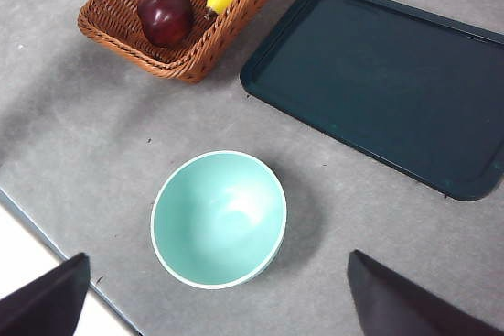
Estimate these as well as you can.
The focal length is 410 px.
### tcp to the teal bowl at x=219, y=219 along the approach axis, how far
[cm] Round it.
25cm.

